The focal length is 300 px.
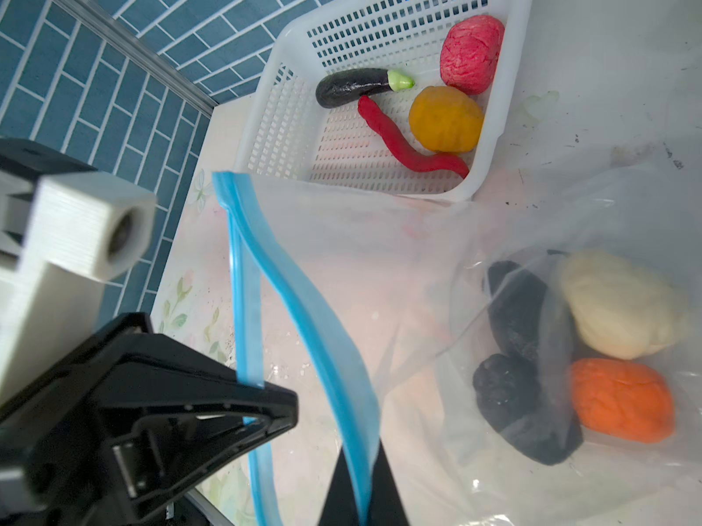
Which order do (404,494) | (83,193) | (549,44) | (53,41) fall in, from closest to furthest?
(83,193) < (404,494) < (549,44) < (53,41)

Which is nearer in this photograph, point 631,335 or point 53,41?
point 631,335

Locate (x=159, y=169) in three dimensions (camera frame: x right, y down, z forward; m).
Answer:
(-0.451, -0.204, 0.719)

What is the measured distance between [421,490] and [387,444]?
0.046m

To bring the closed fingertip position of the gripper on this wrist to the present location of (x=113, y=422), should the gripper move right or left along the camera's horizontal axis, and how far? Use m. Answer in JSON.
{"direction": "left", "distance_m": 0.090}

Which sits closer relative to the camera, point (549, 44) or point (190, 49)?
point (549, 44)

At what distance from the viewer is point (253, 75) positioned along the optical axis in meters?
0.672

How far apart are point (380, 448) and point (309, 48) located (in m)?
0.527

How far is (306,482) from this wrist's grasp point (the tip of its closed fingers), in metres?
0.337

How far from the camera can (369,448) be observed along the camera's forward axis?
0.259 ft

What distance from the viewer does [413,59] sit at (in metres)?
0.414

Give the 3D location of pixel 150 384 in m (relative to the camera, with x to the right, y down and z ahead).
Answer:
(-0.080, 0.045, 0.118)

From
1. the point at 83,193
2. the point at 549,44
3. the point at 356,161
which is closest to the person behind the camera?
the point at 83,193

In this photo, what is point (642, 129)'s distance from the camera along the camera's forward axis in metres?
0.273

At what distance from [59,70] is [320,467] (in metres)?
0.787

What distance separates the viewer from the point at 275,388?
13.9cm

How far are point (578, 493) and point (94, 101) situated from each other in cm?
91.7

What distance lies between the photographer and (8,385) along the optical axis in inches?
4.02

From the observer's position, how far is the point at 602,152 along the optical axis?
285mm

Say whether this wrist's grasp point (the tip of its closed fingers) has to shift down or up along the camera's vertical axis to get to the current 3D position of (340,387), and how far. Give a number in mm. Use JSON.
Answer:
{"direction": "up", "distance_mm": 24}

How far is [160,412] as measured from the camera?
4.56 inches

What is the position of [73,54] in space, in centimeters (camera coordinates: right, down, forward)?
(-52.6, -37.0, 59.2)

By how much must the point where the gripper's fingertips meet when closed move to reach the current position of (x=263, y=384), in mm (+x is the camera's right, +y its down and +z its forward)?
(-42, -1, 45)

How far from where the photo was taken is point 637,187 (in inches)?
10.36

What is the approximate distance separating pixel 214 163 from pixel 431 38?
0.520 meters

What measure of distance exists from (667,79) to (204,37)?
28.22 inches

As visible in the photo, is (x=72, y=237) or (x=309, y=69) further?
(x=309, y=69)
